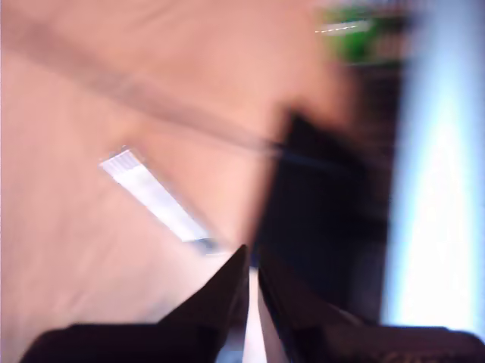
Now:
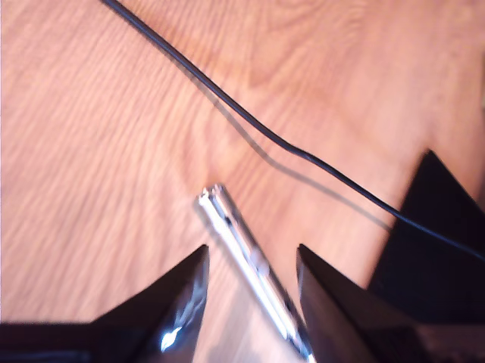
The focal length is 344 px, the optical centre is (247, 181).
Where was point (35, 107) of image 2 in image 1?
out of view
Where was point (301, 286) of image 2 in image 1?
on the gripper
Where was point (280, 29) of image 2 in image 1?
[131, 25]
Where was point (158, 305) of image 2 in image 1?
on the gripper
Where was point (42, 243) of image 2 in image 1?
out of view
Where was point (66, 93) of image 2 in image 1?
out of view
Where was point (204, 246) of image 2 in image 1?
on the gripper
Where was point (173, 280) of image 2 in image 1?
on the gripper
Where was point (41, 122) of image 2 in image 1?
out of view
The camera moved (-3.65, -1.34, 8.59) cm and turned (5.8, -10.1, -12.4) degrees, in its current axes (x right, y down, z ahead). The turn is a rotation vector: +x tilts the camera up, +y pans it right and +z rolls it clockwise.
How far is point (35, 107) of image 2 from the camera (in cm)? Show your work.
Same point in image 1: out of view, so can't triangulate
Depth ≈ 14.4 cm
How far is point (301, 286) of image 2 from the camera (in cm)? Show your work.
Same point in image 1: it moves with the camera, so can't triangulate
Depth ≈ 12.1 cm
